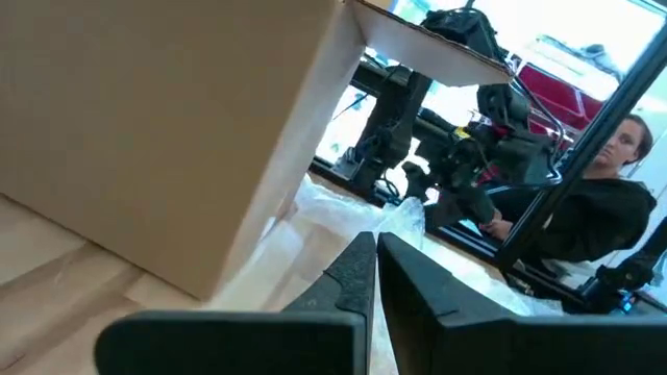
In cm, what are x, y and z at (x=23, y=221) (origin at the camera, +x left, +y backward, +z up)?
(22.8, -24.3, -2.2)

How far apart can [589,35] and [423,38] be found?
6.546 ft

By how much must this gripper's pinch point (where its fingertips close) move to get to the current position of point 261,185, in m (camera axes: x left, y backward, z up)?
(0.062, -0.124, 0.022)

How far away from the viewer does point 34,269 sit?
218 mm

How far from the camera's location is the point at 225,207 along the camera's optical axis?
0.777ft

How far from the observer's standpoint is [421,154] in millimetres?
539

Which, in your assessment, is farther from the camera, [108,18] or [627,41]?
[627,41]

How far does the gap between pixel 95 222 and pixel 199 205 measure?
88 millimetres

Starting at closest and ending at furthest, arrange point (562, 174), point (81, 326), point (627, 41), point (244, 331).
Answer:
point (244, 331)
point (81, 326)
point (562, 174)
point (627, 41)

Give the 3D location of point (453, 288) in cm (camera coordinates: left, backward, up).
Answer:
(-2.4, -6.8, -2.0)

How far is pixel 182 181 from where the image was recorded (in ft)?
0.77

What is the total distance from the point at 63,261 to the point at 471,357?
281 millimetres

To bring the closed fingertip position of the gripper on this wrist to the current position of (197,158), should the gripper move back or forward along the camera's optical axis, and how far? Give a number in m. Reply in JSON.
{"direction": "forward", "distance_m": 0.119}

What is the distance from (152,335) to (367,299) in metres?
0.04

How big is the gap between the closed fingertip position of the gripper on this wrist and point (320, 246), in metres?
0.31

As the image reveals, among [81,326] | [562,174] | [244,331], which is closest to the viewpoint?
[244,331]

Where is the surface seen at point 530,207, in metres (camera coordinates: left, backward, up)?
(-0.333, -0.574, -0.030)

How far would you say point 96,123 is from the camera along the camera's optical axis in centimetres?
23.0

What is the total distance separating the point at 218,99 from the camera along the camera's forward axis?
0.22 metres

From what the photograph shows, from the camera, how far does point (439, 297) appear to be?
0.07 metres

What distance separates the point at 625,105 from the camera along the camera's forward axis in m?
0.50

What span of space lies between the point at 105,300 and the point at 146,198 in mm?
72

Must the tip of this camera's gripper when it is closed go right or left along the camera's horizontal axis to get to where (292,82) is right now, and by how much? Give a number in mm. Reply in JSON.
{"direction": "left", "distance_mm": 38}

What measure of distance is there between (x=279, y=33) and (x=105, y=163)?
0.505ft

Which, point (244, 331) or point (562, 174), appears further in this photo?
point (562, 174)

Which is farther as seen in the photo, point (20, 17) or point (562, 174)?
point (562, 174)

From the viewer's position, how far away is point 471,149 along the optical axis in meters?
0.48
